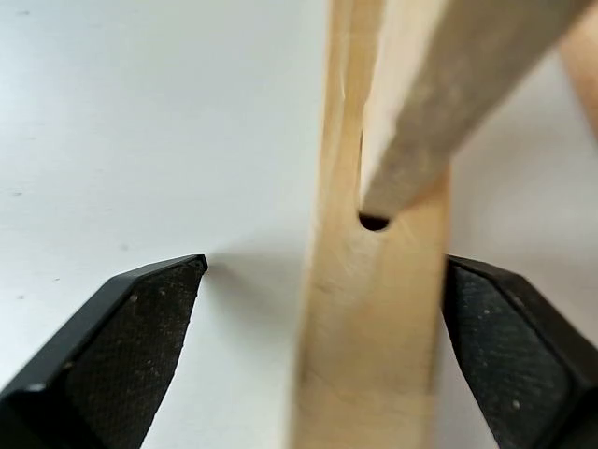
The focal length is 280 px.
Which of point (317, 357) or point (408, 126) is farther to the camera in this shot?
point (317, 357)

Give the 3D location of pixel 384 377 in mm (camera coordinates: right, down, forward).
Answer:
(19, 34, 72)

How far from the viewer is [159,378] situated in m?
0.072

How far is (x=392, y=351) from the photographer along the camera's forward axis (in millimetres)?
73

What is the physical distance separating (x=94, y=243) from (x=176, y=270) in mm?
46

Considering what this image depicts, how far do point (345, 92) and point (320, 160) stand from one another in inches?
0.77

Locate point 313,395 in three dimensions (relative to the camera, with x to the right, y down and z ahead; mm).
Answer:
(1, 39, 72)

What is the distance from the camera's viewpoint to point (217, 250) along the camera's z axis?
0.326 ft

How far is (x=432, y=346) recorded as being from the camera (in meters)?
0.075

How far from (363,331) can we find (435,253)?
0.092 feet

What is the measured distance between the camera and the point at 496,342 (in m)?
0.063

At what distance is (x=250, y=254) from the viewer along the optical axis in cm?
9.9

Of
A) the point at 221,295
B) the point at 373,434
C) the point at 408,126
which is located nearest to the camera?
the point at 408,126

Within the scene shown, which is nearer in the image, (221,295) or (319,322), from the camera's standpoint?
(319,322)

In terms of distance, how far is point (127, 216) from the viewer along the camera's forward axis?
0.102 metres

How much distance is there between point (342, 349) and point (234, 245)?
0.051 metres

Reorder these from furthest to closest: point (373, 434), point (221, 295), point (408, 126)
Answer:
point (221, 295)
point (373, 434)
point (408, 126)

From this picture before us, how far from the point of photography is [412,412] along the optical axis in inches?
2.83

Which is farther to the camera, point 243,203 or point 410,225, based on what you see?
point 243,203

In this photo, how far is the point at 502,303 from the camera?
0.062 metres

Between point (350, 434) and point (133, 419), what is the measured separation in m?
0.051

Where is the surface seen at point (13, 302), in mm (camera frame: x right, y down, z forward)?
(-105, 21, 99)

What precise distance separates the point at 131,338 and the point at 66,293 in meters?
0.059
